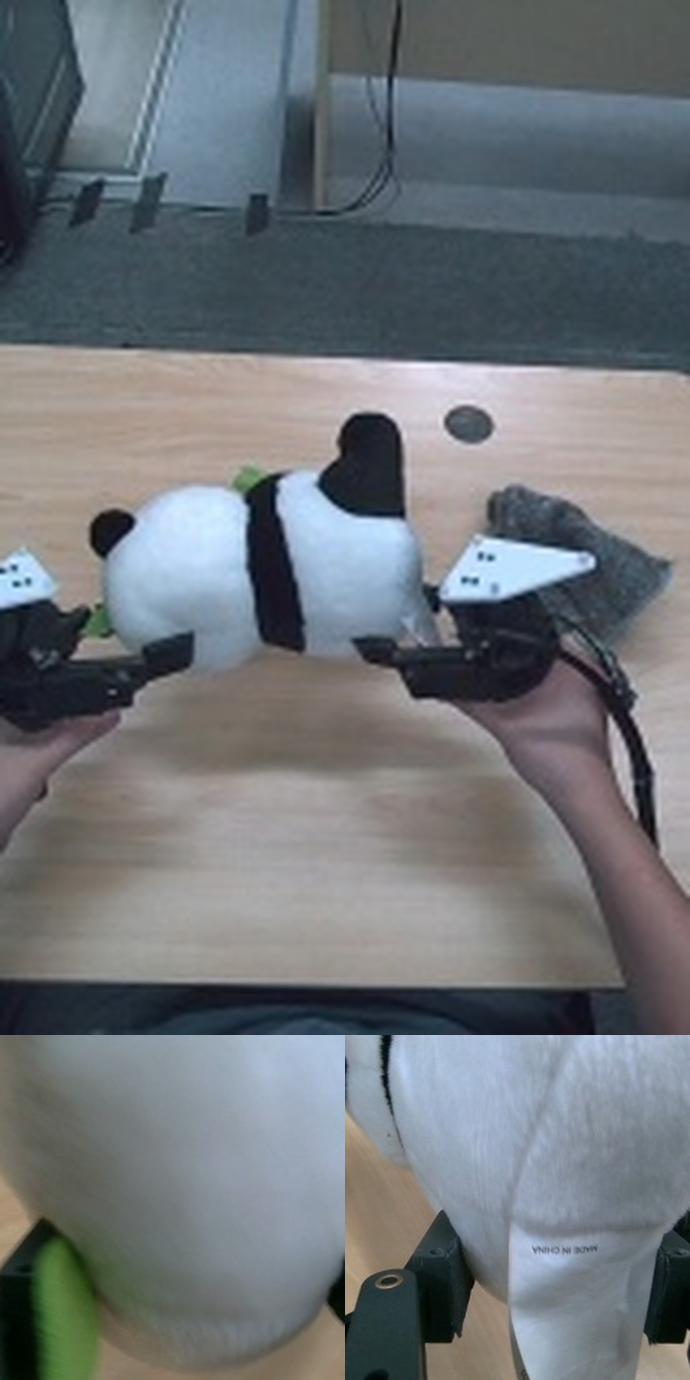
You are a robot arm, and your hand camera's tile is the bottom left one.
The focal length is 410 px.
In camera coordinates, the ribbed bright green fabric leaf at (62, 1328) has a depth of 7.3cm.
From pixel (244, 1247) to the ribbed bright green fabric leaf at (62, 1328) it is 3.7cm.
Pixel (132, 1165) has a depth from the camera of 7.0cm.
